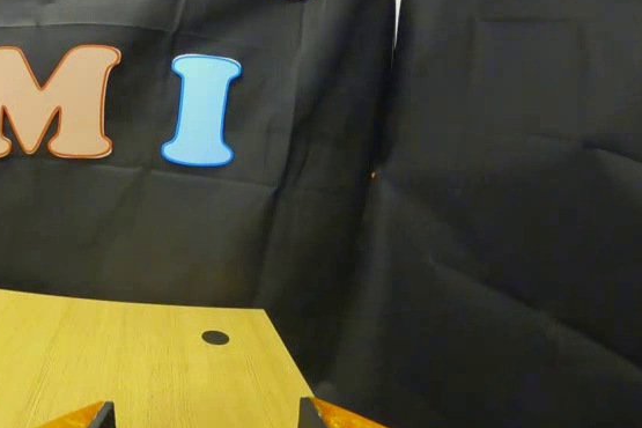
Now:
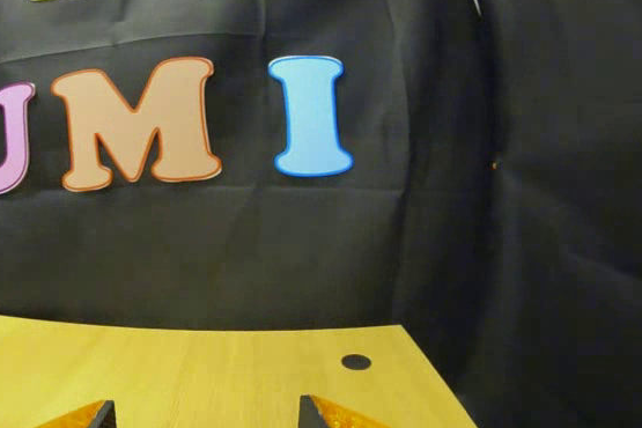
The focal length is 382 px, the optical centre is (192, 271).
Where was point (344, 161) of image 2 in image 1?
[225, 155]
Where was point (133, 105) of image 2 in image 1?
[41, 84]
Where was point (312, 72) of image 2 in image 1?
[211, 71]
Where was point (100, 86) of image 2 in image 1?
[15, 62]
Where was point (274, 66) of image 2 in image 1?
[177, 62]
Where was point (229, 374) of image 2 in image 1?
[94, 337]
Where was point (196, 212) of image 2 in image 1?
[83, 188]
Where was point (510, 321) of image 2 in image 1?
[371, 314]
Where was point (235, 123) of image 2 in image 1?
[131, 109]
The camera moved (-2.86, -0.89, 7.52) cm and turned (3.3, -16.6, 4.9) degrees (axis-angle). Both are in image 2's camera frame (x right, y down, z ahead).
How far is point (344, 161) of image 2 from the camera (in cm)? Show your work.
Same point in image 1: (225, 155)
Lens distortion: too large to triangulate
Depth ≈ 70.8 cm
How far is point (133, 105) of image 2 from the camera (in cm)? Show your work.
Same point in image 1: (41, 84)
Lens distortion: too large to triangulate
Depth ≈ 74.1 cm
